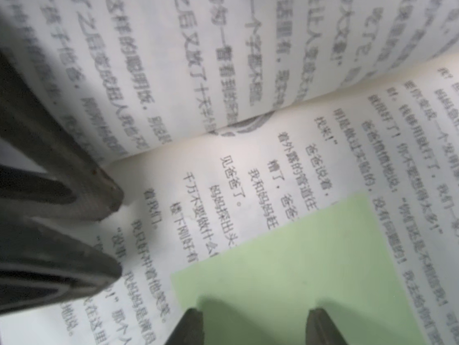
- measured fingertip distance to the green sticky note located at (323, 262) (m): 0.032
- fingers-to-book located at (257, 62) vertical offset, gripper frame (m; count down as positive): -0.077
- tool tip to the book located at (257, 62) along axis (m): 0.018
